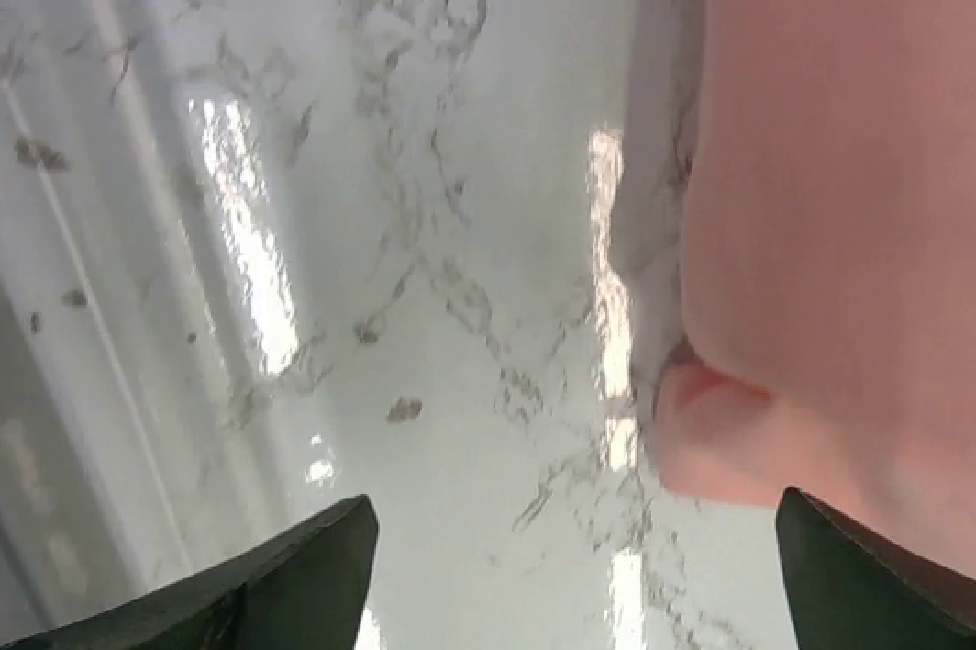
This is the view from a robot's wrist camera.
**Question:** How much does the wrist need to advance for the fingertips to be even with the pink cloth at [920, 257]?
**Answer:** In the pointing direction, the distance still to close between the jaws and the pink cloth at [920, 257] is 46 millimetres.

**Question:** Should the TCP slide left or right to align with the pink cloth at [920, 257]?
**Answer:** Measured against the claw, the pink cloth at [920, 257] lies right.

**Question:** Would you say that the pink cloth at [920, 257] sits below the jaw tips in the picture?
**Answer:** No.

